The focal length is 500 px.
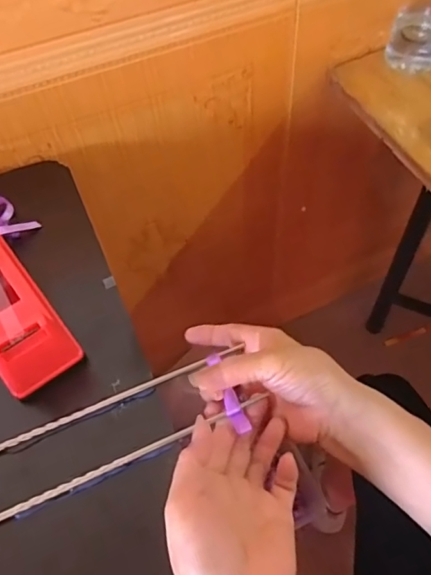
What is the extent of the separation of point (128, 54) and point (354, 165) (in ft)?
1.550

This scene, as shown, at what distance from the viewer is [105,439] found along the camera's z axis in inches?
15.09

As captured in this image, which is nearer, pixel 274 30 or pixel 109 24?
pixel 109 24

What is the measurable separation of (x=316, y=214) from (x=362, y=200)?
0.107 m

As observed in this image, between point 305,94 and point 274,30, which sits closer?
point 274,30

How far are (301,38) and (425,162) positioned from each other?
0.223 meters

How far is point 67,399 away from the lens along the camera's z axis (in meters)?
0.410

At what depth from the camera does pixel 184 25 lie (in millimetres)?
532

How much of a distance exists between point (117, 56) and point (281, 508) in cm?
46.2

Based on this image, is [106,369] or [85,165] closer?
[106,369]

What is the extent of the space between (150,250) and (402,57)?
457mm

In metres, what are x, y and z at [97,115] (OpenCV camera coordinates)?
(-0.133, -0.196, 0.574)

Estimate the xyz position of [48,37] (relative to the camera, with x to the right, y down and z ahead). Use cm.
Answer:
(-15.9, -24.0, 48.6)

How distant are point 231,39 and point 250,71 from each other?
2.06 inches

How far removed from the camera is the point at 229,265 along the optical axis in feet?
3.240

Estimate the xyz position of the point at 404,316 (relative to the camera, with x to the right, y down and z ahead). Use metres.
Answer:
(0.482, 0.073, 1.241)

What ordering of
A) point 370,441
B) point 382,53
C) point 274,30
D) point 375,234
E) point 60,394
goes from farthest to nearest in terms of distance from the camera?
1. point 375,234
2. point 382,53
3. point 274,30
4. point 60,394
5. point 370,441

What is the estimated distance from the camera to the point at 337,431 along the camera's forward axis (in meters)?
0.357

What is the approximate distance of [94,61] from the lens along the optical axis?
525 millimetres

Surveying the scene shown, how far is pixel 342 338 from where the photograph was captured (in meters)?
1.264

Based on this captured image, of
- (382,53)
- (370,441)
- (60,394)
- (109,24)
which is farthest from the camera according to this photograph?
(382,53)

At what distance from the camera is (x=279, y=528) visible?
0.325 m

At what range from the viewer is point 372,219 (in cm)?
105.4
